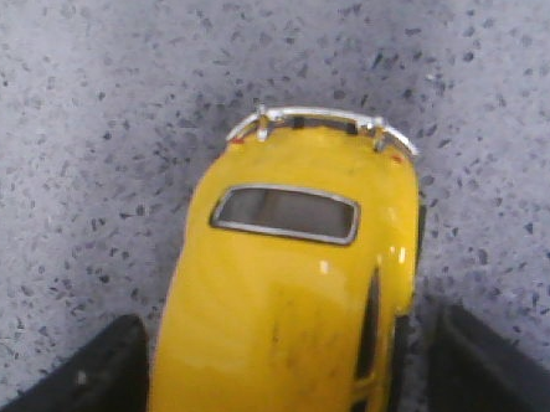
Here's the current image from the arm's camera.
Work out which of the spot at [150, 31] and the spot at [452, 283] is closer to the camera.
The spot at [452, 283].
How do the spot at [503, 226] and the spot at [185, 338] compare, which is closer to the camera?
The spot at [185, 338].
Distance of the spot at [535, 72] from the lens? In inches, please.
4.9 in.
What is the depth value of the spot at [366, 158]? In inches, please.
4.0 in.
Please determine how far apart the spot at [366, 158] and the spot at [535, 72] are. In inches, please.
1.8 in.
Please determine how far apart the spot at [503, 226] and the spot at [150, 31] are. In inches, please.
3.6 in.
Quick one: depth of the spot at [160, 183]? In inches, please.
5.6 in.
